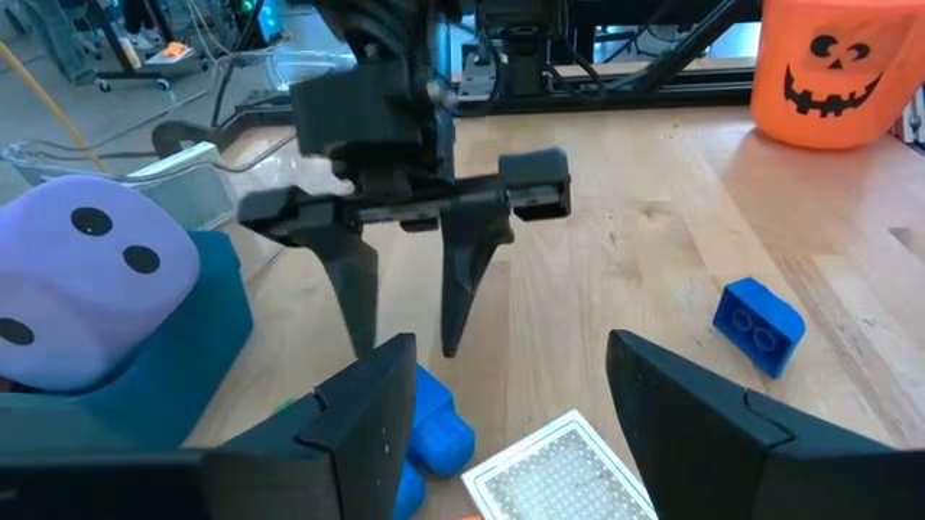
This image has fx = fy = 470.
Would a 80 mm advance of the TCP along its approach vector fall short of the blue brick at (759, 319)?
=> yes
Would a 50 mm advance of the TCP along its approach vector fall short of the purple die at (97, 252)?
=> yes
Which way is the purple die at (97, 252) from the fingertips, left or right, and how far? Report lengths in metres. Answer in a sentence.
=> The off-center distance of the purple die at (97, 252) from the gripper centerline is 0.181 m to the left.
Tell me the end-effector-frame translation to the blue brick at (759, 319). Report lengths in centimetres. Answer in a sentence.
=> The TCP reaches the blue brick at (759, 319) after a tool-frame translation of 15.0 cm to the right, 6.0 cm down and 13.3 cm forward.
